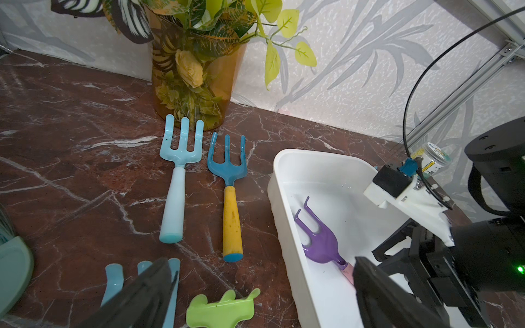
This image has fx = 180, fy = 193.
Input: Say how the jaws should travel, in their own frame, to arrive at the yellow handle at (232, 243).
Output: left 0.037 metres / down 0.101 metres / forward 0.102 metres
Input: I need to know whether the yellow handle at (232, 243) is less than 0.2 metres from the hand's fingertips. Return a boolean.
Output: true
